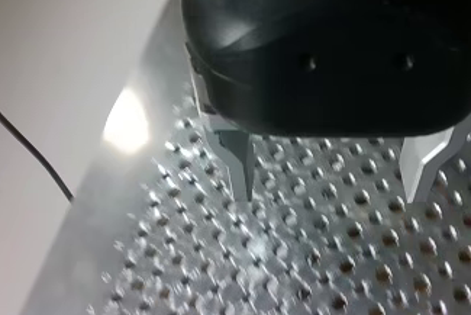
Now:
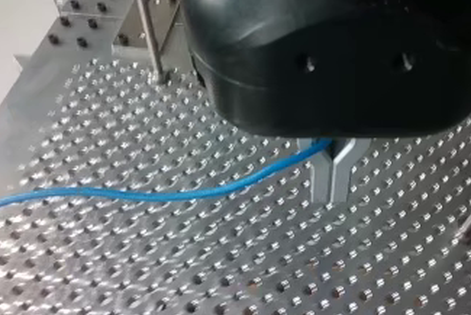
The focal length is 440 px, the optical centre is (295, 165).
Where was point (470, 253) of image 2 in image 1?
out of view
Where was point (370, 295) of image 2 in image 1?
out of view
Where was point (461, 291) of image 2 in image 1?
out of view
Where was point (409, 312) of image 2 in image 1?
out of view
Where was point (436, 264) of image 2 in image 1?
out of view
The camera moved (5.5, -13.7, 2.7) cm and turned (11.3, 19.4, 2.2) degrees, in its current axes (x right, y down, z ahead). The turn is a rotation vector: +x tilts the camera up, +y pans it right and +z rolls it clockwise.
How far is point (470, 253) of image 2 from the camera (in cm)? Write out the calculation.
Same point in image 1: out of view, so can't triangulate
Estimated depth ≈ 34.5 cm
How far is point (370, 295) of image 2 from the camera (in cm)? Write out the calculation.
Same point in image 1: out of view, so can't triangulate
Estimated depth ≈ 31.8 cm
